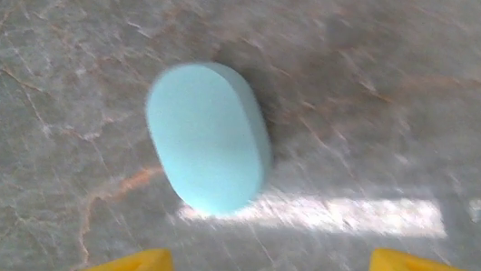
**Width across the teal oval charging case, please.**
43 millimeters

**If I'm looking through this camera, how far away is the teal oval charging case?**
130 millimeters

